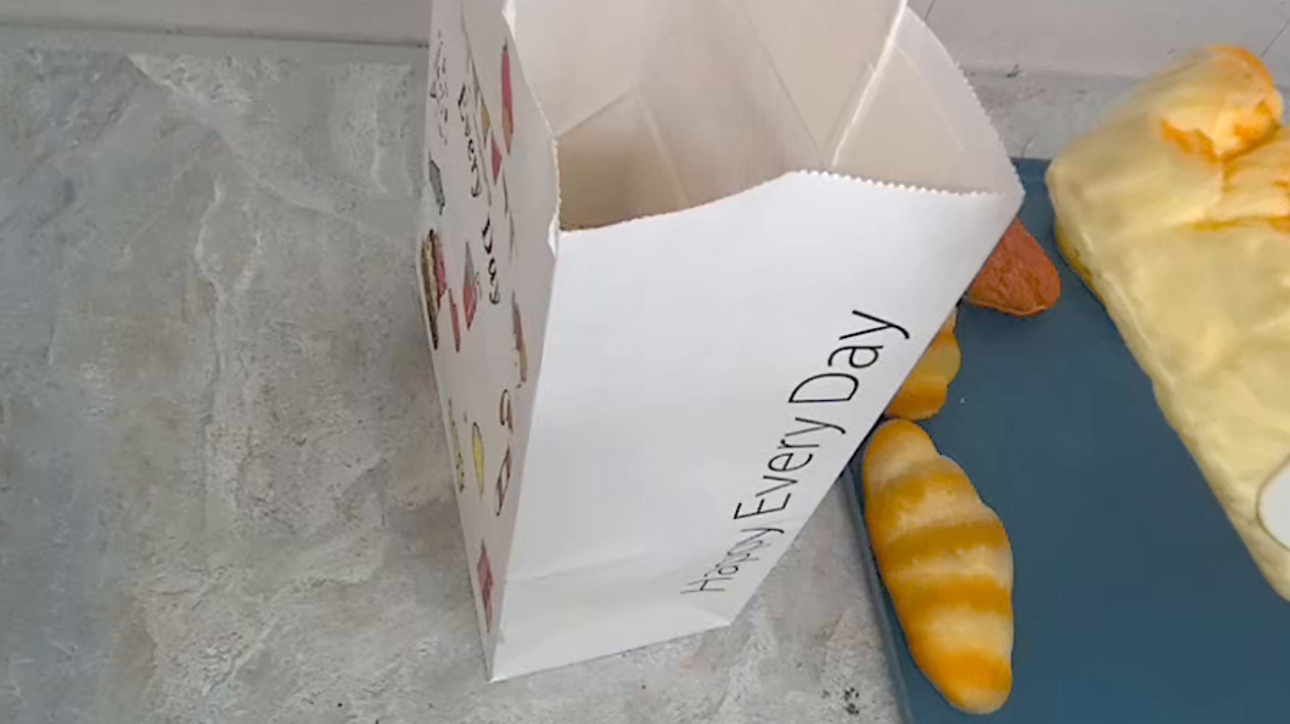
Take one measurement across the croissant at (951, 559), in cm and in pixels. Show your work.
Actual size ≈ 6.1 cm
Edges: (884, 583), (1009, 540)
Size in pixels = sqrt((1009 - 884)^2 + (583 - 540)^2) = 132 px
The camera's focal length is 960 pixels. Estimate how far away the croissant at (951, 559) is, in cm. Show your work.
Depth = focal length * actual size / size in pixels = 960 * 6.1 / 132 = 44.4 cm
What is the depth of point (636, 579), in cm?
35.1
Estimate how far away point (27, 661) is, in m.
0.370
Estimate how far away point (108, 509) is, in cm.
40.6
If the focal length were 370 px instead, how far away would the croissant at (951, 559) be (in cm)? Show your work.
Depth = focal length * actual size / size in pixels = 370 * 6.1 / 132 = 17.1 cm
